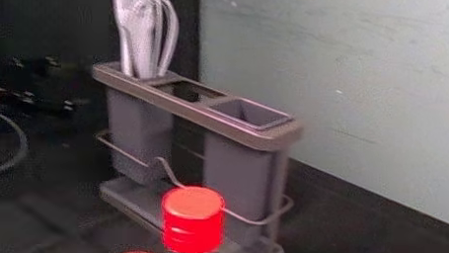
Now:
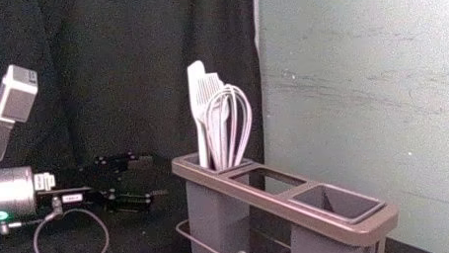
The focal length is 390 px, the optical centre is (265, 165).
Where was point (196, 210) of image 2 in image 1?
[117, 118]
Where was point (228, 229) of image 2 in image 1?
[149, 139]
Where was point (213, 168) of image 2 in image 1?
[135, 76]
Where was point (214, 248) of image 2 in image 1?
[133, 155]
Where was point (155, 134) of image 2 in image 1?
[83, 49]
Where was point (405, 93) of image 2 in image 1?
[339, 31]
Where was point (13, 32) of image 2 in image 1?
out of view
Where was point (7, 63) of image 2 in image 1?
out of view
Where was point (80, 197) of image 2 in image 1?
out of view
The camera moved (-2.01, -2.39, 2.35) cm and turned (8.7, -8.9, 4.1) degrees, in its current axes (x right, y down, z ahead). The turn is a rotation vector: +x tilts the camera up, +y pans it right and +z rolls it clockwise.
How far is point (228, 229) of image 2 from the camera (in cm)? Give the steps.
Same point in image 1: (149, 139)
Lens distortion: small
Without the rotation = (149, 139) rotated by (-8.7, 8.9, -4.1) degrees = (213, 204)
Parallax in y = 204 - 229 = -25 px
Pixels from centre = 204 - 165 = 39 px
Depth = (focal length × move down - pixels from centre × move ahead) / parallax = (390 × (-2.39) - 39 × 2.35) / (-25) = (-932.1 - 91.65) / (-25) = -1023.75 / (-25) = 41.0 cm
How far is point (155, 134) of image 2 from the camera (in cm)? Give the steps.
Same point in image 1: (83, 49)
Lens distortion: small
Without the rotation = (83, 49) rotated by (-8.7, 8.9, -4.1) degrees = (151, 126)
Parallax in y = 126 - 134 = -8 px, too small to triangulate
Estimated depth ≈ 98.2 cm
